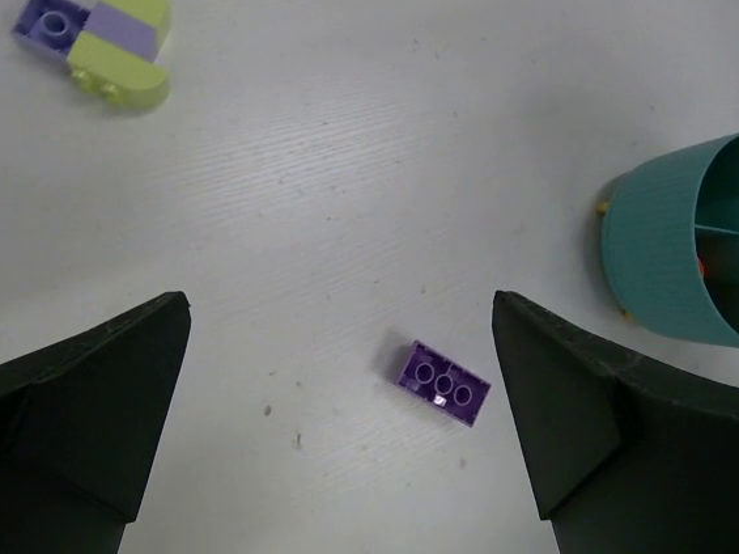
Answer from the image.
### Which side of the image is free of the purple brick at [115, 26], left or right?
right

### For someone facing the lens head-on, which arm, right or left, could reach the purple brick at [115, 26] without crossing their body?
right

